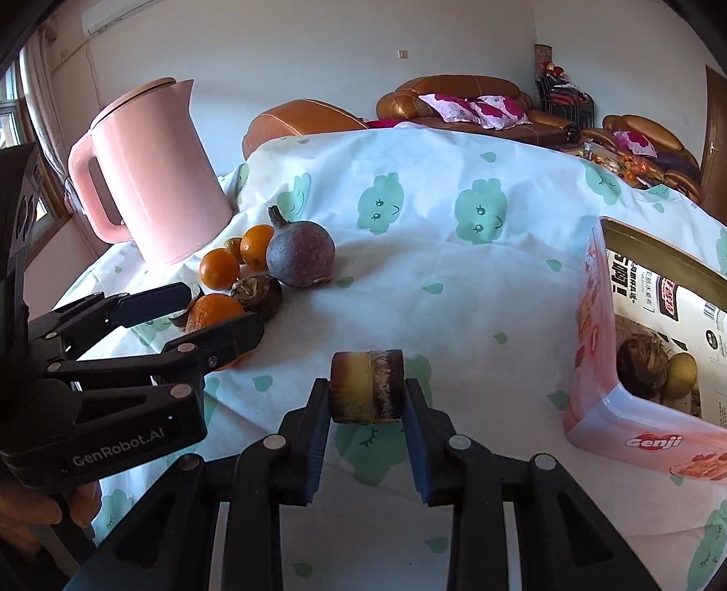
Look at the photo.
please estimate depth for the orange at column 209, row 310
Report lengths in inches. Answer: 5.9 in.
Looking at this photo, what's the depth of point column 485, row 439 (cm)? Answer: 11.2 cm.
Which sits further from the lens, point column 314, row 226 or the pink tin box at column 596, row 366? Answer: Point column 314, row 226.
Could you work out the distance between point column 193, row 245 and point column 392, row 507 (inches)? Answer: 12.8 in.
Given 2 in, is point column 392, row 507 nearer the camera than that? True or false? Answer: False.
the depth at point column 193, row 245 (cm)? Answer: 29.3 cm.
